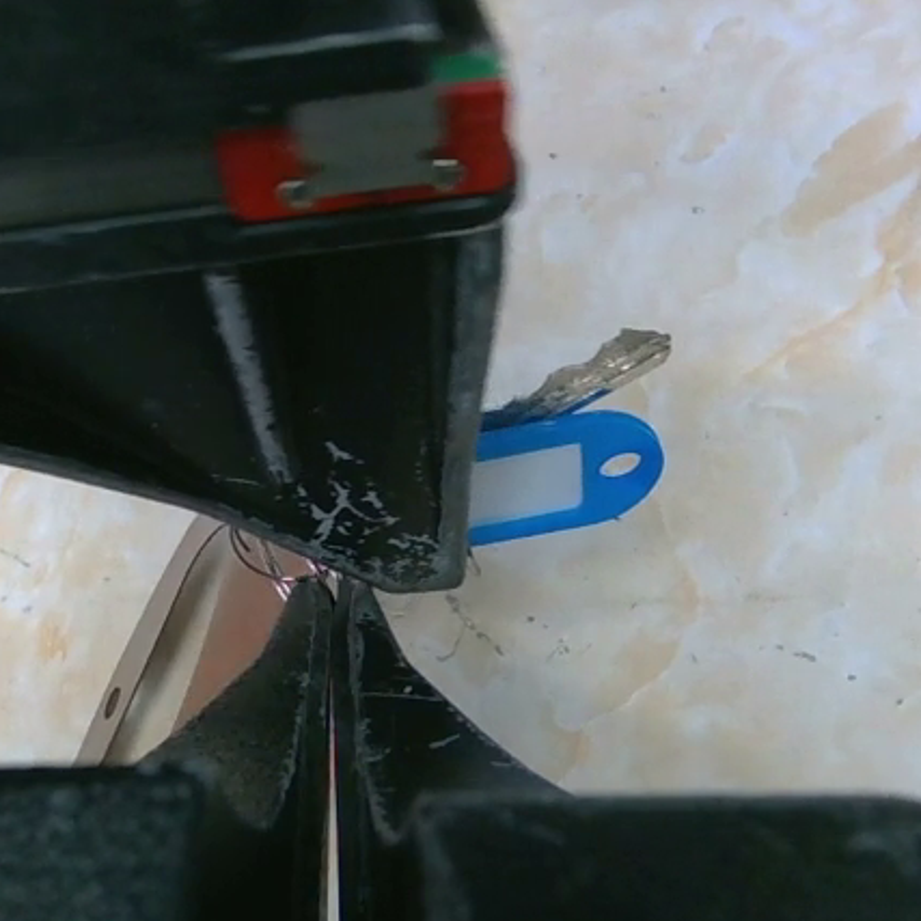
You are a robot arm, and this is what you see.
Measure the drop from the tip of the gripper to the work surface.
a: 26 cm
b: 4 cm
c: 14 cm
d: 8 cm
b

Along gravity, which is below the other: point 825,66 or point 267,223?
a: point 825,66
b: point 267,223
a

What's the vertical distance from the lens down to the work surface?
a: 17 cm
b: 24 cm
a

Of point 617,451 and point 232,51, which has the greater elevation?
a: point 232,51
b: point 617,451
a

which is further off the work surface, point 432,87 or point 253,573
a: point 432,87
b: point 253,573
a

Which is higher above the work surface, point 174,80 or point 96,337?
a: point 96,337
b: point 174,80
b

